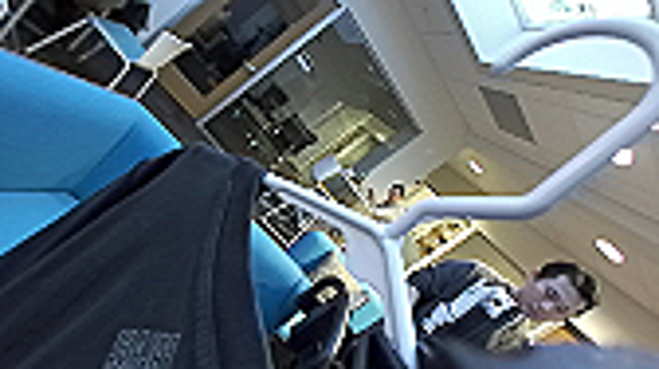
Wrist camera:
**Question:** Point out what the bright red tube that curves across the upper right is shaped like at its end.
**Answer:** The tube is pale grey or white rather than red, and its end curves round like a hook.

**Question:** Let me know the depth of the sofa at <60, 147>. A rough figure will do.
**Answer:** 908 millimeters.

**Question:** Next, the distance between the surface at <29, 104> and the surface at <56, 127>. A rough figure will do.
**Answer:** 97 millimeters.

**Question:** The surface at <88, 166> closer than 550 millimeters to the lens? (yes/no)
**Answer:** No.

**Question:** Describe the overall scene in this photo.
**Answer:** The view is tilted and shows an indoor space with bright blue furniture, a large glass panel and lights in the ceiling. A dark cloth with a patch of fine light print fills the lower left, and a pale curved tube runs across the view. A person with dark hair is at the lower right.

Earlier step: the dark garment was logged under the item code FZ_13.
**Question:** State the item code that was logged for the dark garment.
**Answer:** The dark garment was logged under the item code FZ_13.

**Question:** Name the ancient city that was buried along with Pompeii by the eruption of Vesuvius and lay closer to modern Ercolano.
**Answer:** That city was Herculaneum.

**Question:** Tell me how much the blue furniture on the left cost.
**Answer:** I can't tell what the blue furniture cost from a photo.

